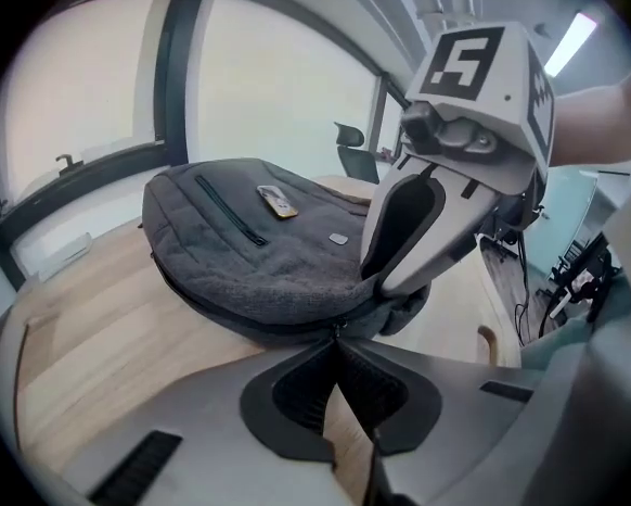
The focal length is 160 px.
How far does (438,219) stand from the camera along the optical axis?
0.268ft

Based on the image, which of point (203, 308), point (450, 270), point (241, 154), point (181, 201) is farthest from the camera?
point (241, 154)

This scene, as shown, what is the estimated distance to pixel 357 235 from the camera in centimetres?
21.9

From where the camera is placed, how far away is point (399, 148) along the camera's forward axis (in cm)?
184.1

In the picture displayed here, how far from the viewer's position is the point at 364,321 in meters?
0.120

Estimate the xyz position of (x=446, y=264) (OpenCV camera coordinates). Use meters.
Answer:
(0.080, 0.007, 0.083)

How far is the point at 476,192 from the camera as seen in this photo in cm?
6.2

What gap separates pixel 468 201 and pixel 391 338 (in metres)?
0.127

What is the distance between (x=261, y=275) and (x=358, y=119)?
159.4 centimetres

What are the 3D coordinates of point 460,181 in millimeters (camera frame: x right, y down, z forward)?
(84, -43, 71)

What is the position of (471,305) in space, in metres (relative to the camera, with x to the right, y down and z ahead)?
(0.210, 0.071, 0.160)

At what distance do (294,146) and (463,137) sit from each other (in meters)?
1.076

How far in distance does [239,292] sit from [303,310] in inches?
1.91

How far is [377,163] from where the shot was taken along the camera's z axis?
1672mm

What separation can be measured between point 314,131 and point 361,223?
3.451 ft

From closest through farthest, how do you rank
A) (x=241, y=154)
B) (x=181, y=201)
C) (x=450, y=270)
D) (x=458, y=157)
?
(x=458, y=157) < (x=181, y=201) < (x=450, y=270) < (x=241, y=154)

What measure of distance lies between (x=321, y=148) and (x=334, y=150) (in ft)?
0.486

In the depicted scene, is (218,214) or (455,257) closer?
(455,257)

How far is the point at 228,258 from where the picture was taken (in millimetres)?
160

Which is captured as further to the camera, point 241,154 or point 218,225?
point 241,154

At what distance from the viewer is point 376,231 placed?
4.94 inches

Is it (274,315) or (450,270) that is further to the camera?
(450,270)

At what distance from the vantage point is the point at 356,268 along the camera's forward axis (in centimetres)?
17.3
